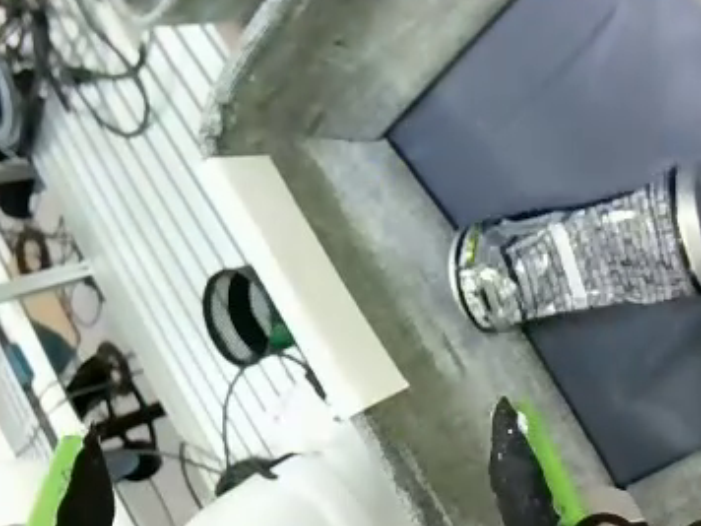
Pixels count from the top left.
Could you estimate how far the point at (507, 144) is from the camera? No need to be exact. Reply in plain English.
From the lens, the point at (507, 144) is about 0.33 m away.
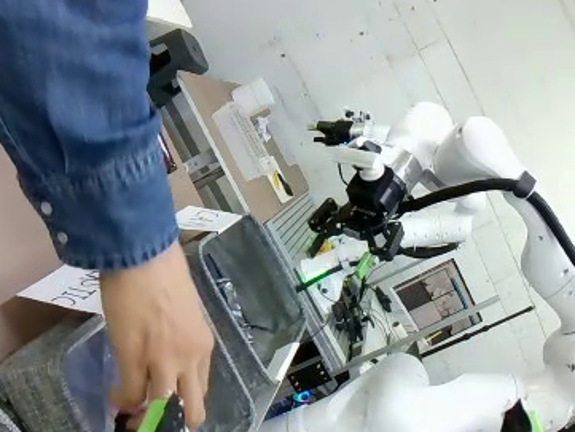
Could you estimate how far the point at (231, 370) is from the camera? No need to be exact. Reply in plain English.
From the lens, the point at (231, 370) is about 0.68 m away.
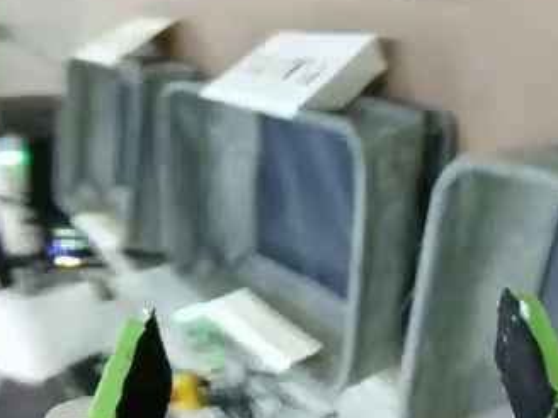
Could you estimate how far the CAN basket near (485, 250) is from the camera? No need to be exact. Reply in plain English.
From the lens, the CAN basket near (485, 250) is about 0.40 m away.
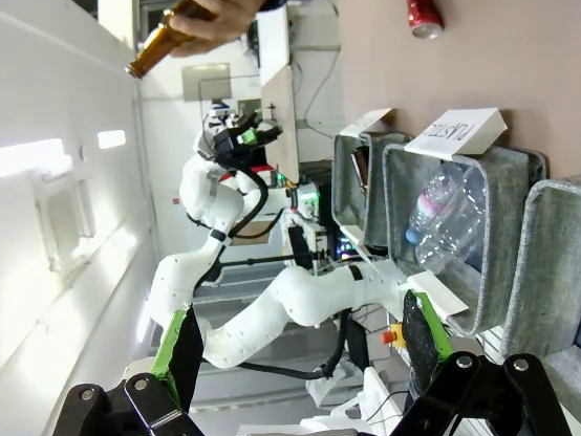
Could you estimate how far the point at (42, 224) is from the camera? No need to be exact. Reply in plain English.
From the lens, the point at (42, 224) is about 2.27 m away.
